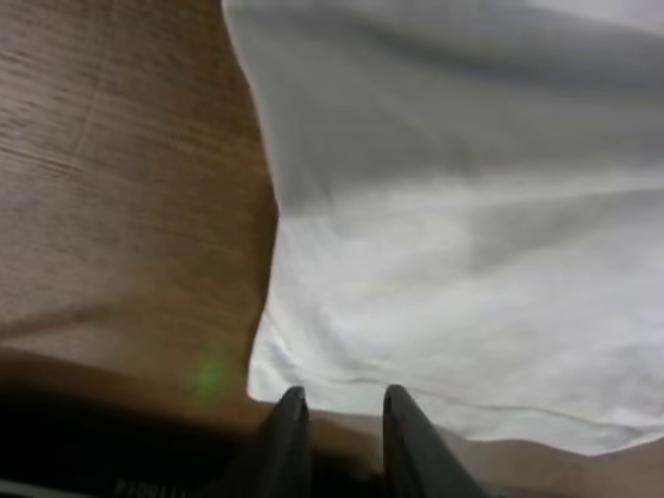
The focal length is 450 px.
[request] i need the depth for the spot at x=661, y=105
Give it in centimeters. Reply in plain English.
[reply] It's 9.5 cm away.
[request] For my depth test, please say which of the spot at x=393, y=87 and the spot at x=104, y=368 is the farther object. Reply in plain English.
[reply] The spot at x=104, y=368 is deeper.
[request] Which is at a greater distance from the camera, the spot at x=231, y=287 or the spot at x=483, y=57? Reply in plain English.
[reply] The spot at x=231, y=287, by depth.
[request] Camera distance of the spot at x=38, y=87? Give it in centimeters. Reply in plain English.
[reply] It's 10.6 cm away.
[request] Is the spot at x=653, y=342 less than 20 cm from the camera?
[reply] yes
[request] Work out how far the spot at x=393, y=87 is from the spot at x=38, y=87. Give it in centimeters. Reply in plain English.
[reply] They're about 8.2 cm apart.
